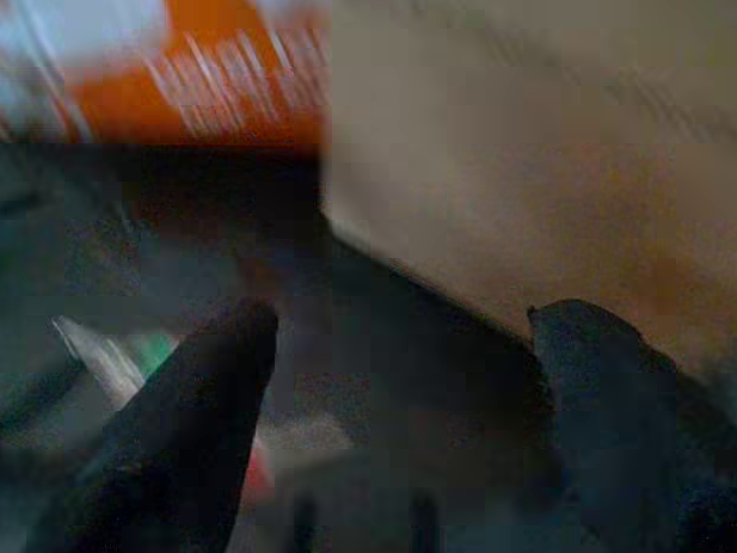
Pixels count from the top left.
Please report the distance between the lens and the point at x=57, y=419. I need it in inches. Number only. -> 7.2
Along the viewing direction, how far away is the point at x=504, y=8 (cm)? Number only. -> 12.3
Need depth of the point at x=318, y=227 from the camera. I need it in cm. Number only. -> 23.9
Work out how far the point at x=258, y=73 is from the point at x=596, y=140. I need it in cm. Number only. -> 13.6
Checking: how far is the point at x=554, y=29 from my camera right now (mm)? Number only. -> 119
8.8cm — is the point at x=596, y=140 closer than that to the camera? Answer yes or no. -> no
